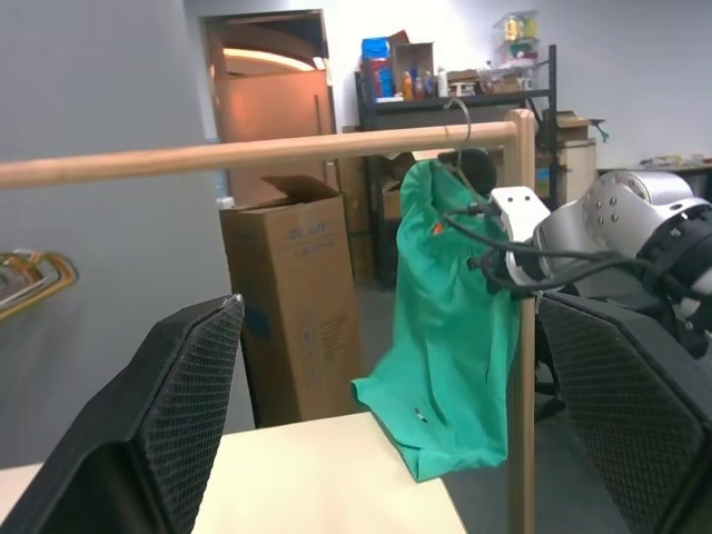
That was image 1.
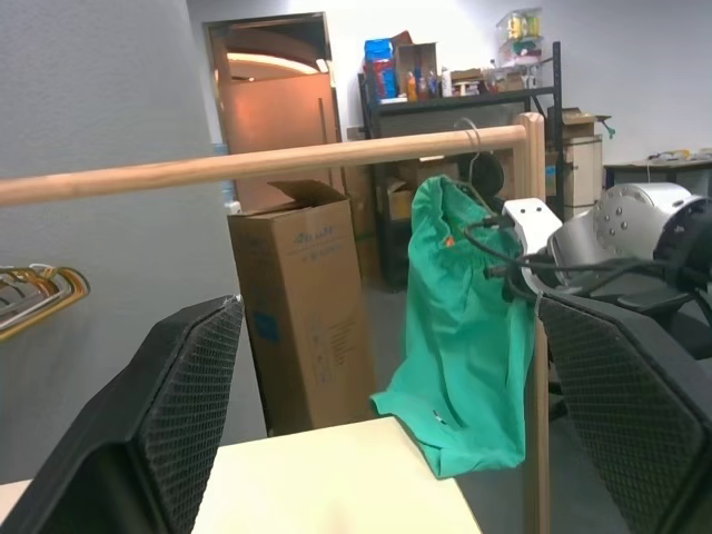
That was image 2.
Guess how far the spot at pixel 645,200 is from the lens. 30.2 centimetres or so.
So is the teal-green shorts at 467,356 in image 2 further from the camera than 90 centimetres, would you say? No
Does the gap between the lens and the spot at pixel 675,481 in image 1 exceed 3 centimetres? Yes
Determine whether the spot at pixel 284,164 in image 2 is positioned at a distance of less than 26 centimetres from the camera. No
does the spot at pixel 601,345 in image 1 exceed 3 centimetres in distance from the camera Yes
